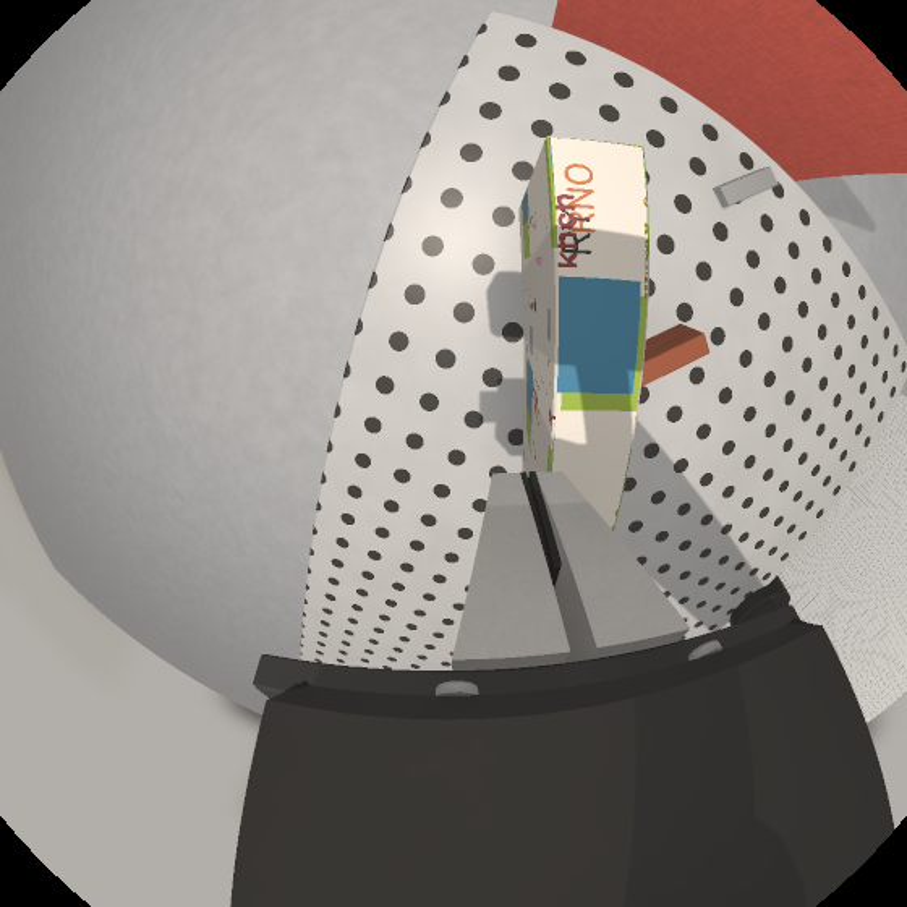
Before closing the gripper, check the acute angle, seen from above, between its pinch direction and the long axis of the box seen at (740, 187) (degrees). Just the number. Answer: 34
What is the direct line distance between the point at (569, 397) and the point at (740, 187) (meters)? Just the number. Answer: 0.218
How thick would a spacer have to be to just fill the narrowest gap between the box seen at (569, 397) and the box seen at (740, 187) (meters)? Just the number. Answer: 0.110
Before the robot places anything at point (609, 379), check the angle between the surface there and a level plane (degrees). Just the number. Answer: 0
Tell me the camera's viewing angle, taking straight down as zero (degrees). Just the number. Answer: 30
